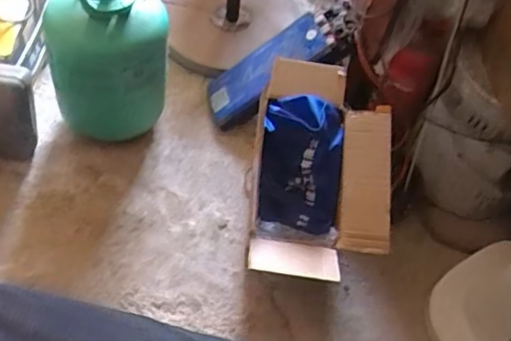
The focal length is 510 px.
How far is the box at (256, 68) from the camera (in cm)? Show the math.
Edges: (210, 114), (325, 31)
True size ~ 32.9 cm
Apparent size = sqrt((325 - 210)**2 + (114 - 31)**2) = 142 px
Depth = focal length * true size / apparent size = 510 * 32.9 / 142 = 118.2 cm
